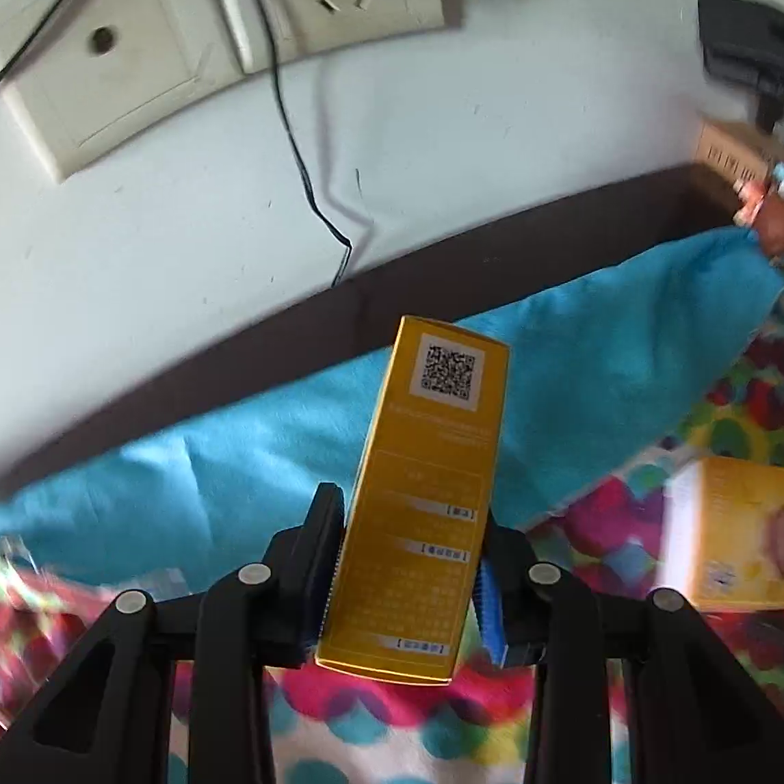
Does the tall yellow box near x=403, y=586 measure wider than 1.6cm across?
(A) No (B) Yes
B
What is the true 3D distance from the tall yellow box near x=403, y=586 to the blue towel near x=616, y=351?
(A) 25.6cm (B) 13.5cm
B
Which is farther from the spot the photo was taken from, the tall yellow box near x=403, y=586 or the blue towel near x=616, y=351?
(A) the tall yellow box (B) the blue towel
B
